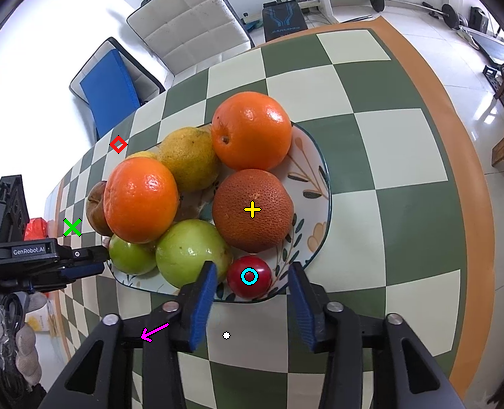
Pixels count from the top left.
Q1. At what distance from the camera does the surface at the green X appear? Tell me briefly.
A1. 34.1 centimeters from the camera.

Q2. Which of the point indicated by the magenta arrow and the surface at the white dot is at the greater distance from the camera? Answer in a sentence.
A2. I think the surface at the white dot.

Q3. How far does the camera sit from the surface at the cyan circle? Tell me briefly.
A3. Depth: 12.2 centimeters.

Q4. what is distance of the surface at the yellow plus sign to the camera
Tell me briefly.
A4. Approximately 11.9 centimeters.

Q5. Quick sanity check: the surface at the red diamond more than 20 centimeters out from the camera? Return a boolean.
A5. True

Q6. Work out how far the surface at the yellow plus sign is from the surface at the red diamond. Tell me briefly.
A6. Roughly 32.5 centimeters in a straight line.

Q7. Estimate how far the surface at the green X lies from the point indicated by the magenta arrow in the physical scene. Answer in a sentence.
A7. The distance is about 46.2 centimeters.

